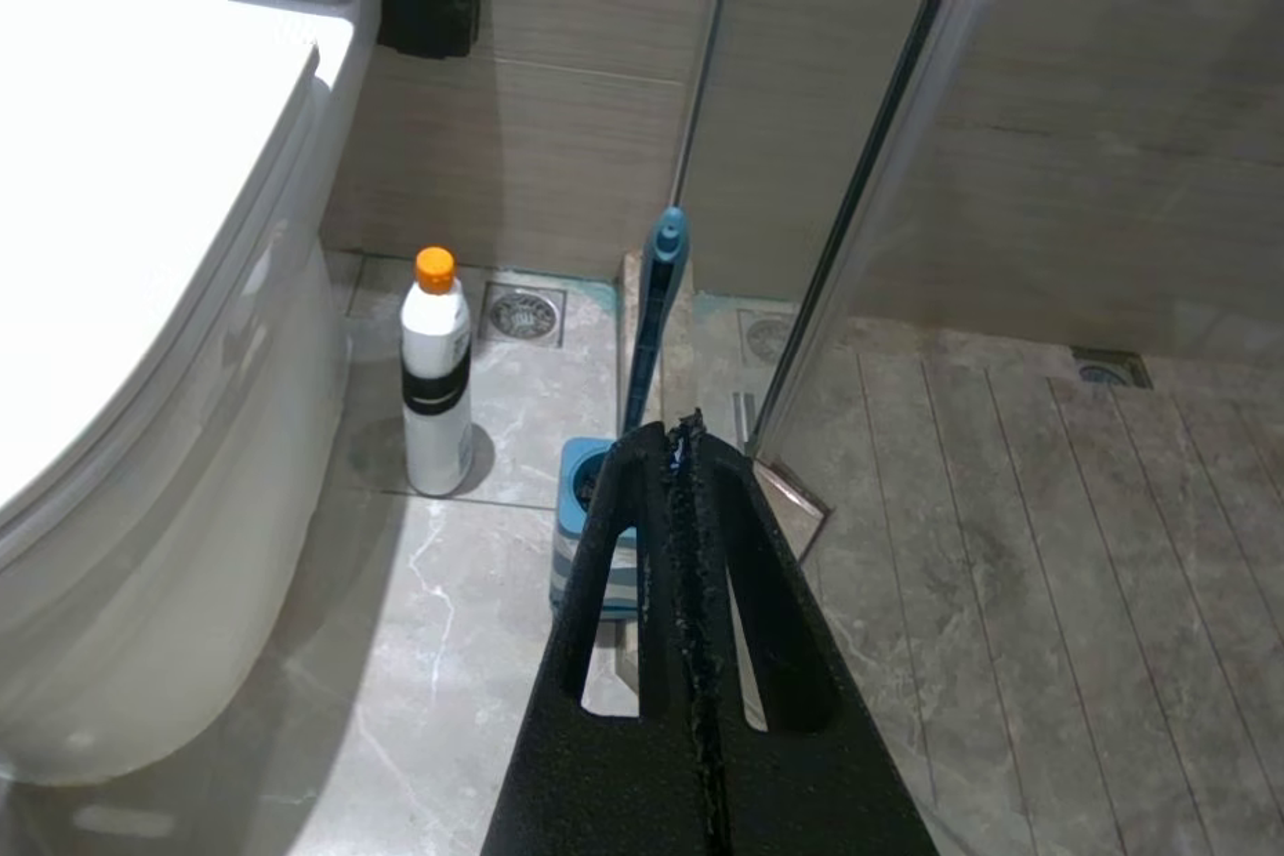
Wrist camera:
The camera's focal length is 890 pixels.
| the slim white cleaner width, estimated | 6.2 cm. |
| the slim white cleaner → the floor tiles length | 24.5 cm. |
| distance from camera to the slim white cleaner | 78.5 cm. |
